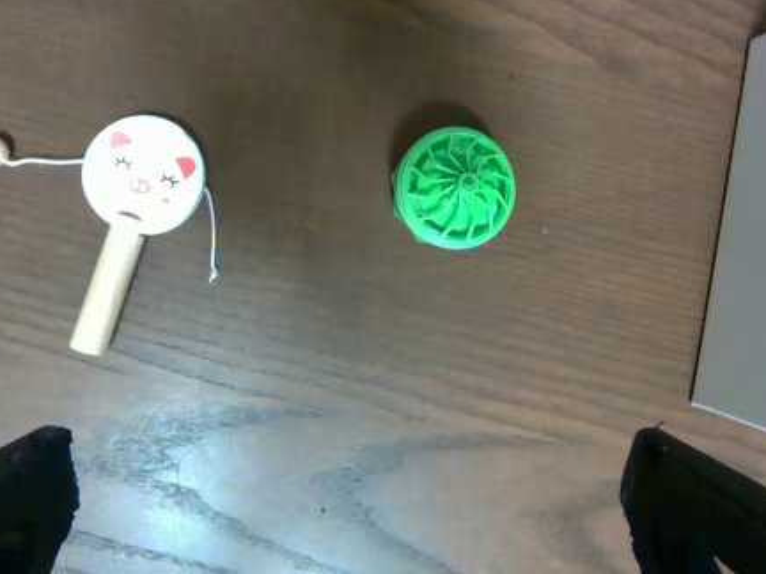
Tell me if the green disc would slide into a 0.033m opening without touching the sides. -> no
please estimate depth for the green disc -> 0.239m
